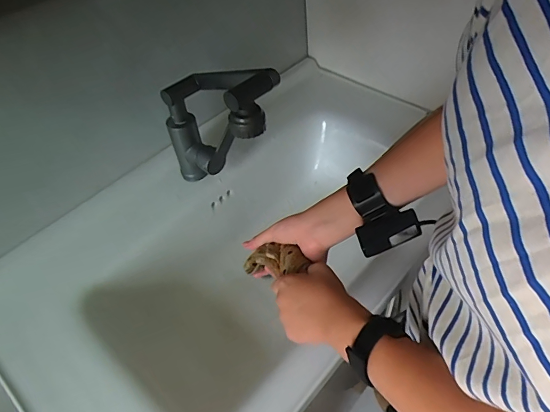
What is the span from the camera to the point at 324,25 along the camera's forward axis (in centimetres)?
86.5

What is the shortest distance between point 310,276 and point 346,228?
0.07 meters

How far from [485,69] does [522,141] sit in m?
0.06

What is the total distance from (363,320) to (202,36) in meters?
0.58

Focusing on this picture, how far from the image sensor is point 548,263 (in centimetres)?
17.1

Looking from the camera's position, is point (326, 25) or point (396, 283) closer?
point (396, 283)

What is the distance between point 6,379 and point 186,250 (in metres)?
0.30

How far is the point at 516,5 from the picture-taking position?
0.716 ft

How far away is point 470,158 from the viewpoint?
0.24 meters

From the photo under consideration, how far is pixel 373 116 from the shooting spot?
2.880 feet

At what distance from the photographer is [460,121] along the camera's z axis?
25.7cm

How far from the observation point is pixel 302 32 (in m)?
0.90

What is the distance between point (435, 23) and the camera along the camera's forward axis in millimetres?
898

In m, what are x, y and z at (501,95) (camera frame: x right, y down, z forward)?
(0.126, -0.062, 0.222)

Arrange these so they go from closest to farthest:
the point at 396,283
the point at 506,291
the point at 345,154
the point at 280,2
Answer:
the point at 506,291, the point at 396,283, the point at 280,2, the point at 345,154

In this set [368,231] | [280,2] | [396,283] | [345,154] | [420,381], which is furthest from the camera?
[345,154]

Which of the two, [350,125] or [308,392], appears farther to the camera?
[350,125]

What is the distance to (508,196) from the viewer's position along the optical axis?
202mm

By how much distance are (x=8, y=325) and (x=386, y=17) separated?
867 mm

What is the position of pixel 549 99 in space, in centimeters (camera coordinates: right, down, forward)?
(13.2, -5.1, 19.2)

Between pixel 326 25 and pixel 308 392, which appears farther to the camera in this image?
pixel 326 25

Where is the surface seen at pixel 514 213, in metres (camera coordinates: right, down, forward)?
(0.118, 0.004, 0.196)

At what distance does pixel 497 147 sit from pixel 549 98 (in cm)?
3.3
